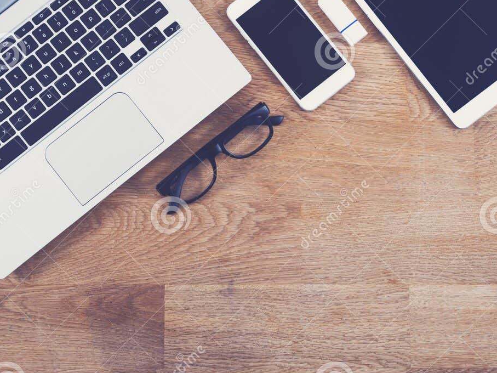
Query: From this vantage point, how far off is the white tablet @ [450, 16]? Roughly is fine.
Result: 78 cm
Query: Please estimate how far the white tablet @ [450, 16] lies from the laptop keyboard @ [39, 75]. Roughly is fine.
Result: 42 cm
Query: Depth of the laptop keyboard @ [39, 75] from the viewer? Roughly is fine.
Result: 75 cm
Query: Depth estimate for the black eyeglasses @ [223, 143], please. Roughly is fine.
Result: 79 cm
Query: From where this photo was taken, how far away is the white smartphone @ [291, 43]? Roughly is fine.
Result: 78 cm
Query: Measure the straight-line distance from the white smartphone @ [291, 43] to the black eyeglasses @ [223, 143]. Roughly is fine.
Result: 12 cm
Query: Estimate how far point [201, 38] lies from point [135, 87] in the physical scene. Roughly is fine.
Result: 8 cm
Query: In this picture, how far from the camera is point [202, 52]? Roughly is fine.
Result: 76 cm
